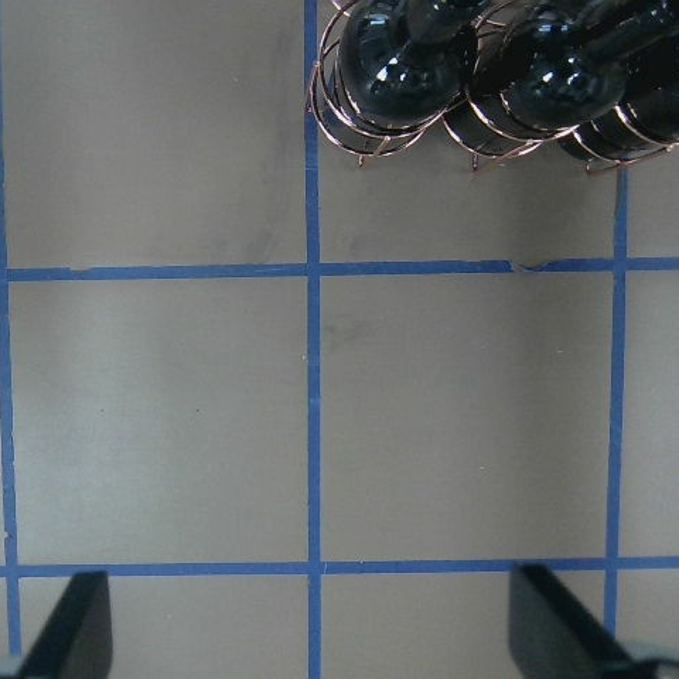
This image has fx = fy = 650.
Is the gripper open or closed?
It is open.
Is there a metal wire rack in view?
Yes, a copper-coloured wire rack is at the top right.
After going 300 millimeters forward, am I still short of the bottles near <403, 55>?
No
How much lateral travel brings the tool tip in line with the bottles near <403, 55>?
Right 59 millimeters
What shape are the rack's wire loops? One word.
Round
